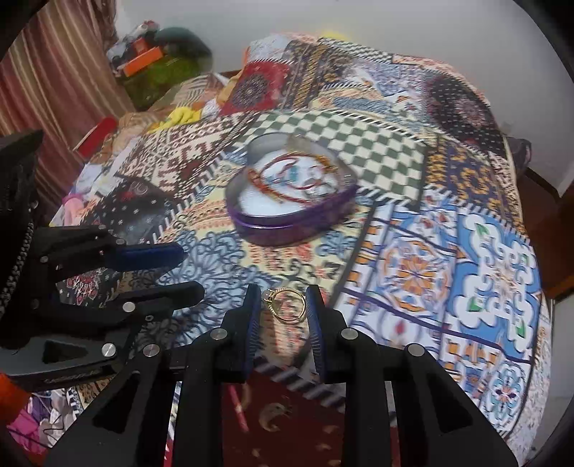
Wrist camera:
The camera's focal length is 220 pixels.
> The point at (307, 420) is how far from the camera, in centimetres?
The depth is 8.5 centimetres.
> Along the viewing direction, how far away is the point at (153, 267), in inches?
5.5 inches from the camera.
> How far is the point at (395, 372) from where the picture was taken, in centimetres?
That's 6.2 centimetres.
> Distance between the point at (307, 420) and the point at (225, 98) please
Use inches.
roughly 26.8 inches
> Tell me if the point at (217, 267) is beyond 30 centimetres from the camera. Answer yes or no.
No
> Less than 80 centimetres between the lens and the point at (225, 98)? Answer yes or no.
Yes
